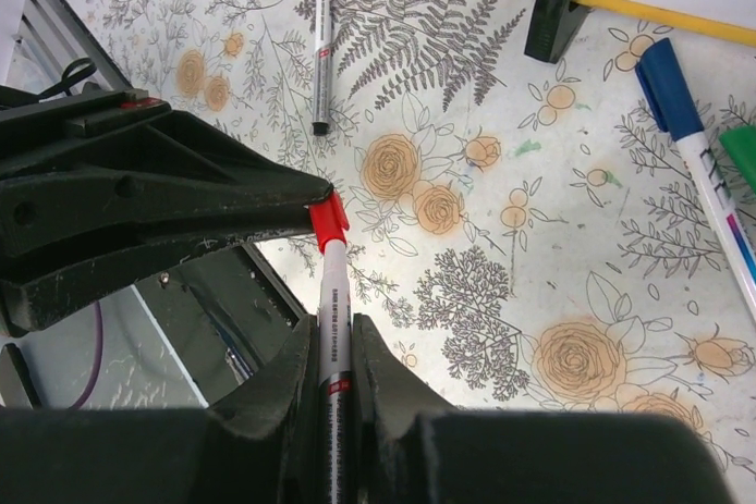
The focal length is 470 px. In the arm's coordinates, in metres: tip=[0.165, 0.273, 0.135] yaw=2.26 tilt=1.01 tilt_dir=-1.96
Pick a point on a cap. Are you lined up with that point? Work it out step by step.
Cap: pixel (659, 75)
Spot straight below the gripper: (485, 293)
Gap right in the picture ≈ 0.078 m
Gap up in the picture ≈ 0.095 m
Picture right, in the arm's axes = (cos(yaw), sin(yaw)) = (cos(2.26), sin(2.26)) = (-0.636, 0.772)
Picture up, in the arm's axes = (-sin(yaw), cos(yaw)) = (-0.772, -0.636)
Move = gap right × picture right + gap up × picture up = 0.078 × (-0.636, 0.772) + 0.095 × (-0.772, -0.636) = (-0.123, 0.000) m
Target = tip + move = (0.165, 0.273) + (-0.123, 0.000) = (0.042, 0.273) m
Length of the move = √((-0.123)² + 0.000²) = 0.123 m
Lined up (within 0.02 m)? 0.123 ≥ 0.02, so no
